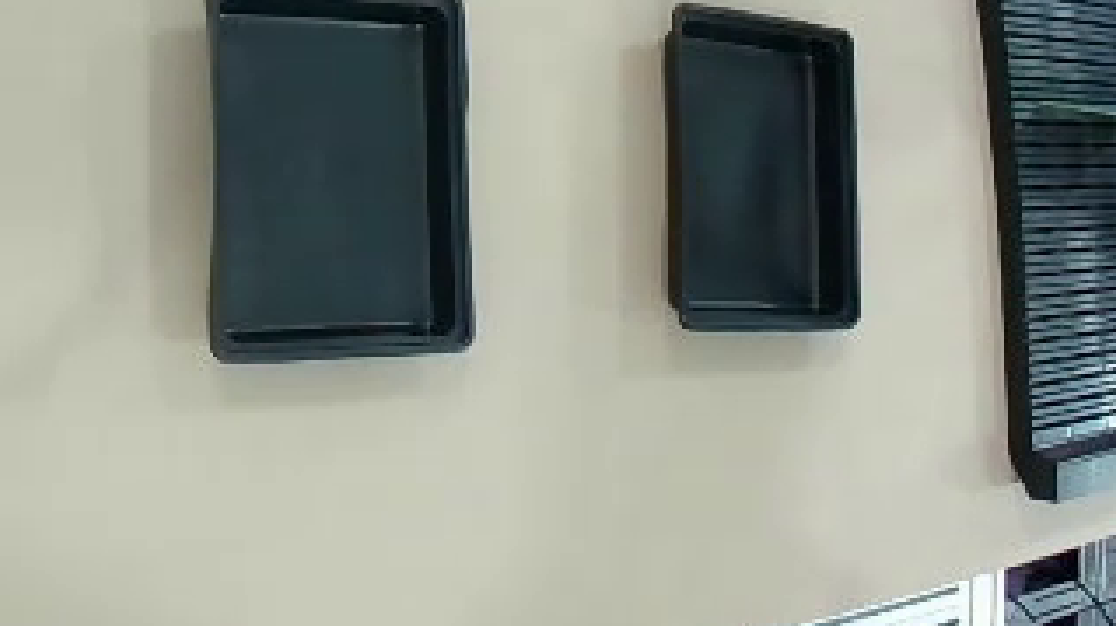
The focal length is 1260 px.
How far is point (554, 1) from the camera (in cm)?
70.3
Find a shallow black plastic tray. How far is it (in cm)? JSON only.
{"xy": [341, 78], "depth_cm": 65.3}
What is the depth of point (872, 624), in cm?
98.2
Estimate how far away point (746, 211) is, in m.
0.760
